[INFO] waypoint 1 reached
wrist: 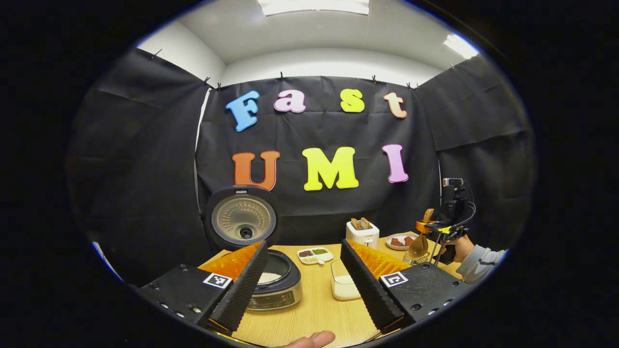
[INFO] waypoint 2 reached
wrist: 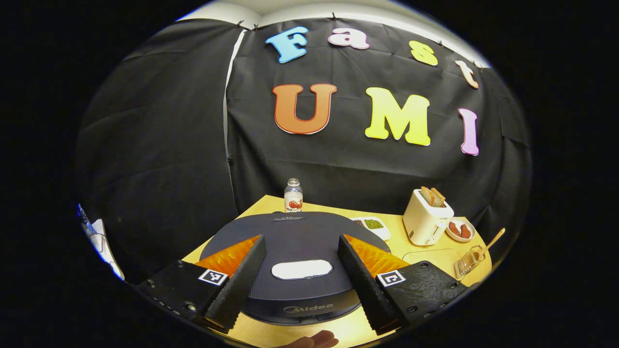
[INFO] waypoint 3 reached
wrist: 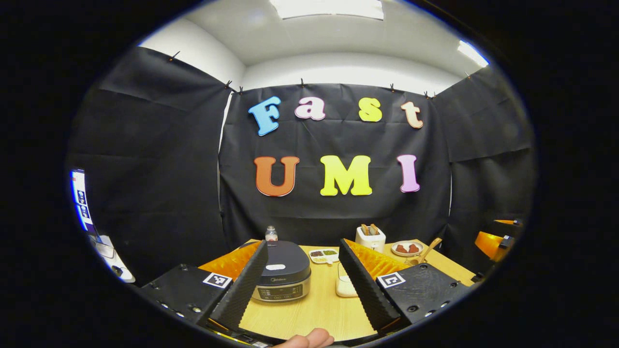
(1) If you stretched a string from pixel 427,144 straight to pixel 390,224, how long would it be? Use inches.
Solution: 26.9
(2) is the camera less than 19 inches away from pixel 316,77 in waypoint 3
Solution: No.
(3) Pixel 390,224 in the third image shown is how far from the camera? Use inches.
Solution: 31.9
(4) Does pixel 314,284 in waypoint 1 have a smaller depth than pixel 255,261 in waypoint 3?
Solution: No.
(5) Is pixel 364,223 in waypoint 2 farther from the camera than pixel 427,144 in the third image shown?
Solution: No.
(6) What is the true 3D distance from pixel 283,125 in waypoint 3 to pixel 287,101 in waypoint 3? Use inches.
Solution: 9.5
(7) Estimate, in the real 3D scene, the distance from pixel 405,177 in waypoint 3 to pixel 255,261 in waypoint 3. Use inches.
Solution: 39.2
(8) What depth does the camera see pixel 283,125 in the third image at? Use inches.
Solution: 39.3
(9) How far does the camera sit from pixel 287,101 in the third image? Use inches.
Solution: 40.1
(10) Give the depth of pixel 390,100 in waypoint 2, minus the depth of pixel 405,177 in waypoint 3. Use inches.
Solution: -12.2
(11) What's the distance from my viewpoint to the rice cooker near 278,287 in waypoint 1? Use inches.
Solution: 9.8
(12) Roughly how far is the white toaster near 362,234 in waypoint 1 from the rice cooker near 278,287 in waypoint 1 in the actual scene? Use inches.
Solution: 15.6
